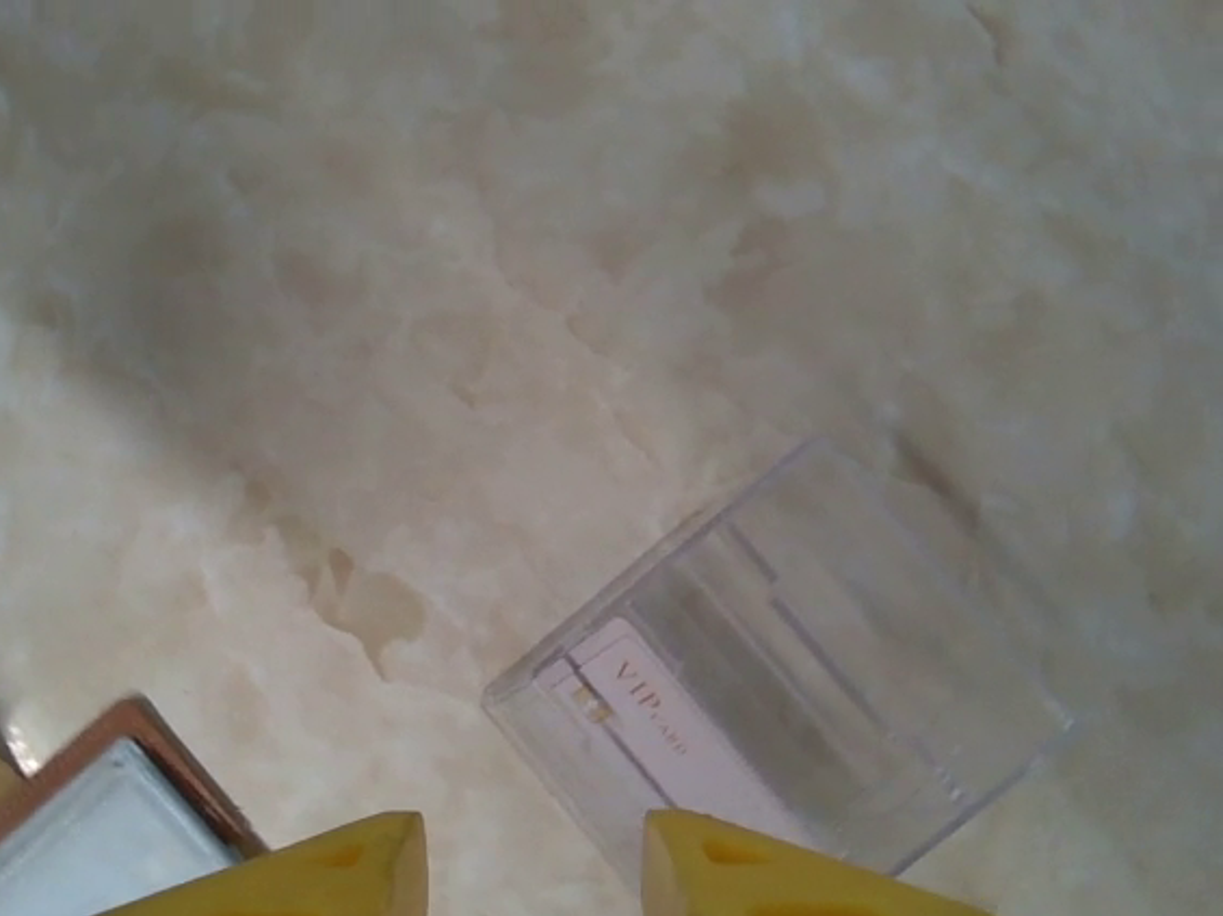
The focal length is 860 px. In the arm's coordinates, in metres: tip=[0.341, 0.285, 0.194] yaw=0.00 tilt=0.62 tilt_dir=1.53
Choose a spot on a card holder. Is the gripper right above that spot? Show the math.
Card holder: pixel (57, 832)
Spot straight below the gripper: (514, 736)
Error right in the image ~ -0.139 m
Error up in the image ~ -0.027 m
Image right, in the arm's axes = (cos(yaw), sin(yaw)) = (cos(0.00), sin(0.00)) = (1.000, 0.000)
Image up, in the arm's axes = (-sin(yaw), cos(yaw)) = (0.000, 1.000)
Move = error right * image right + error up * image up = -0.139 * (1.000, 0.000) + (-0.027) * (0.000, 1.000) = (-0.139, -0.027) m
New position = tip + move = (0.341, 0.285) + (-0.139, -0.027) = (0.202, 0.258) m
Length of the move = sqrt((-0.139)**2 + (-0.027)**2) = 0.142 m
Lined up (within 0.02 m)? 0.142 >= 0.02, so no
